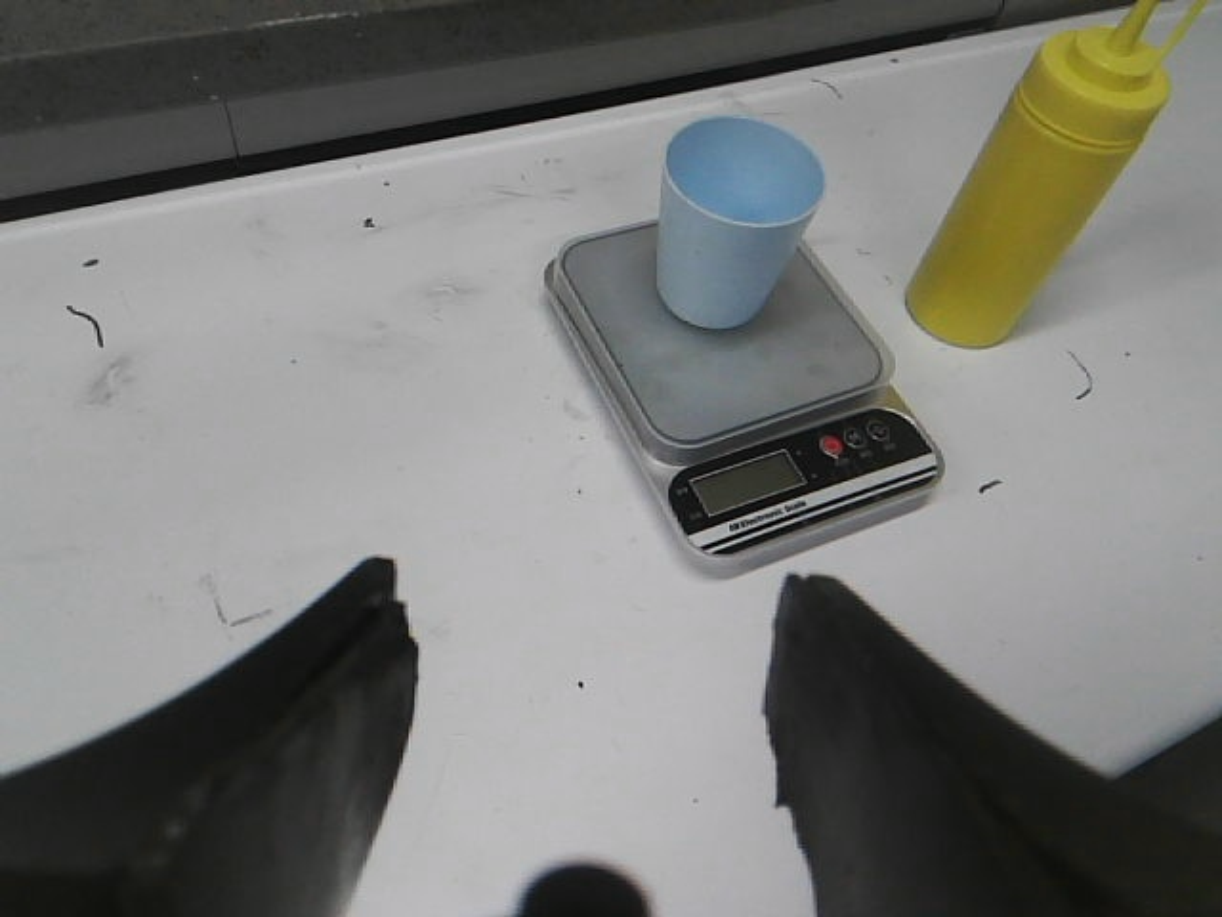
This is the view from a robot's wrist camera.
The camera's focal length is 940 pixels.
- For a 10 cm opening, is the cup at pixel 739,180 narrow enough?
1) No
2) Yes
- 2
